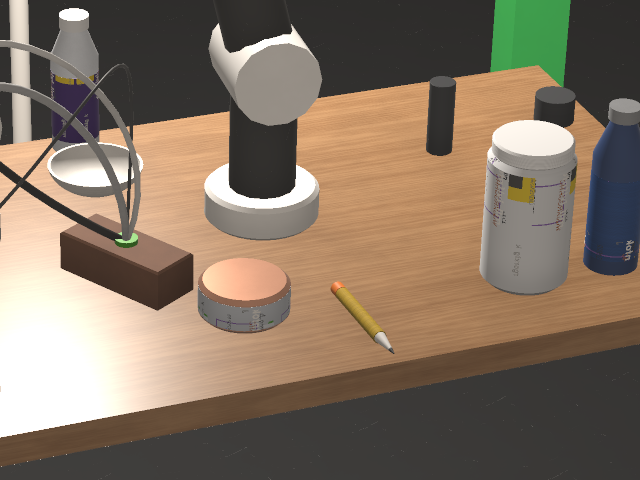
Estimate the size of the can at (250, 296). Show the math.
Actual span ≈ 8.3 cm
Endpoints: (198, 296), (290, 296)
Span in pixels = 290 − 198 = 92 px
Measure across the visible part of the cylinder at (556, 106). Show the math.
Actual span ≈ 4.1 cm
Endpoints: (535, 104), (574, 108)
Span in pixels = √((574 − 535)² + (108 − 104)²) = 39 px
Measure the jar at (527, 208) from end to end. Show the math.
Actual span ≈ 16.2 cm
Endpoints: (521, 294), (535, 120)
Span in pixels = √((535 − 521)² + (294 − 120)²) = 175 px
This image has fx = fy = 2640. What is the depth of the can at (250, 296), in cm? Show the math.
Depth = focal length × actual span / span in pixels = 2640 × 8.3 / 92 = 238.2 cm
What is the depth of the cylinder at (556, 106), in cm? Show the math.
Depth = focal length × actual span / span in pixels = 2640 × 4.1 / 39 = 277.5 cm
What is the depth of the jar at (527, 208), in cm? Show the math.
Depth = focal length × actual span / span in pixels = 2640 × 16.2 / 175 = 244.4 cm
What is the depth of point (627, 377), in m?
3.798
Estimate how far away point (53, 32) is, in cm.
476.1
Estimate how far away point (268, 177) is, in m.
2.531
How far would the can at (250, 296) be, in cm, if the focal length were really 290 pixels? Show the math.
Depth = focal length × actual span / span in pixels = 290 × 8.3 / 92 = 26.2 cm
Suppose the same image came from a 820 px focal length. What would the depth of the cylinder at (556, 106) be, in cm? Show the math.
Depth = focal length × actual span / span in pixels = 820 × 4.1 / 39 = 86.2 cm
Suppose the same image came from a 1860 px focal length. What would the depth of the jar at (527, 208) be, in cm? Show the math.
Depth = focal length × actual span / span in pixels = 1860 × 16.2 / 175 = 172.2 cm
